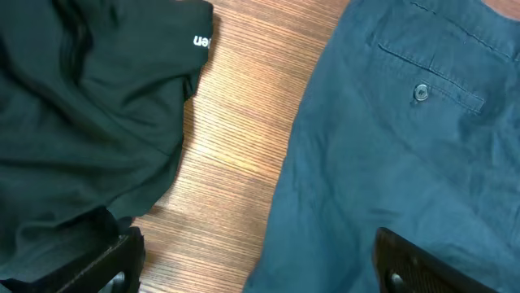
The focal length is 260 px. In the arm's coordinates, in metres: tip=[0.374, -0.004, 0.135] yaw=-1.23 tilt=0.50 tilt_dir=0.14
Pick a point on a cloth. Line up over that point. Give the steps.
Cloth: at (401, 163)
Going straight down, the gripper lands at: (241, 189)
Gap right in the image ≈ 0.156 m
Gap up in the image ≈ 0.025 m
Image right, in the arm's axes = (cos(yaw), sin(yaw)) = (cos(-1.23), sin(-1.23)) = (0.334, -0.942)
Image up, in the arm's axes = (-sin(yaw), cos(yaw)) = (0.942, 0.334)
Move = gap right × image right + gap up × image up = 0.156 × (0.334, -0.942) + 0.025 × (0.942, 0.334) = (0.076, -0.139) m
Target = tip + move = (0.374, -0.004) + (0.076, -0.139) = (0.450, -0.143) m
Distance to move = √(0.076² + (-0.139)²) = 0.158 m
Lined up to begin with (within 0.02 m)? 0.158 ≥ 0.02, so no
